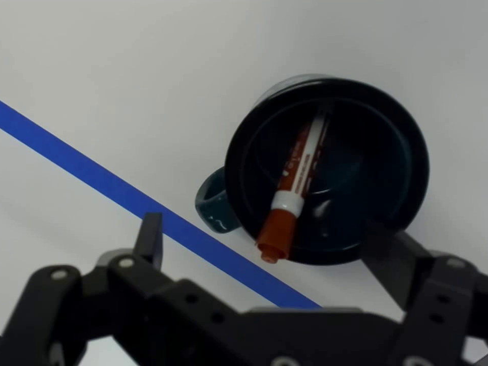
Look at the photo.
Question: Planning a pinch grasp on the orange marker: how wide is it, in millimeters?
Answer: 16mm

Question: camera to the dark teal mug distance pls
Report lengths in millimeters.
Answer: 243mm

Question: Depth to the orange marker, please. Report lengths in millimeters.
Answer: 196mm

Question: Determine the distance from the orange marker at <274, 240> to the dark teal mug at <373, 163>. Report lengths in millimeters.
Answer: 98mm

